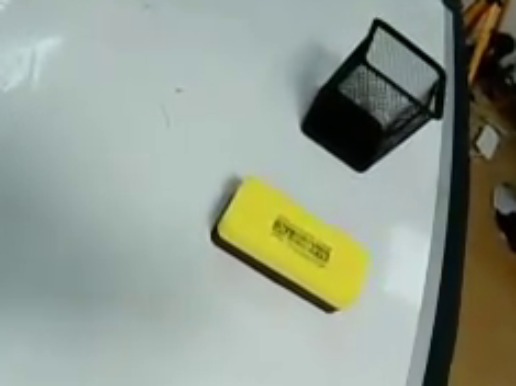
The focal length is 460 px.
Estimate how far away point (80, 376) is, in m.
0.249
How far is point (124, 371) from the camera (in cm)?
26.0
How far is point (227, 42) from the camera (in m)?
0.399
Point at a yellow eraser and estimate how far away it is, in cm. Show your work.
Position in the image: (266, 229)
Endpoints: (229, 206), (361, 288)
Span in pixels = sqrt((361 - 229)^2 + (288 - 206)^2) = 155 px
Real span ≈ 11.0 cm
Distance = focal length * real span / span in pixels = 460 * 11.0 / 155 = 32.6 cm
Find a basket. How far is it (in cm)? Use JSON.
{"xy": [383, 93], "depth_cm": 32.0}
